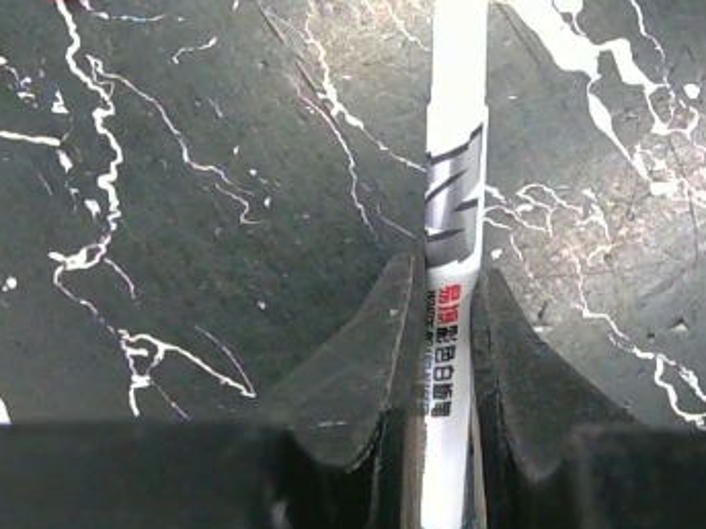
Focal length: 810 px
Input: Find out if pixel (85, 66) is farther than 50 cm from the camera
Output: No.
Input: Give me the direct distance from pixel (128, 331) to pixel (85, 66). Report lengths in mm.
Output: approx 75 mm
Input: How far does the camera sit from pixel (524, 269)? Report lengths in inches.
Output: It's roughly 8.9 in from the lens.
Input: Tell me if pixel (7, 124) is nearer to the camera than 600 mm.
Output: Yes.
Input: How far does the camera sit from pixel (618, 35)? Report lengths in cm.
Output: It's 21.2 cm away.
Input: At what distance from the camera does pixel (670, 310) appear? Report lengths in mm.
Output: It's 225 mm away.
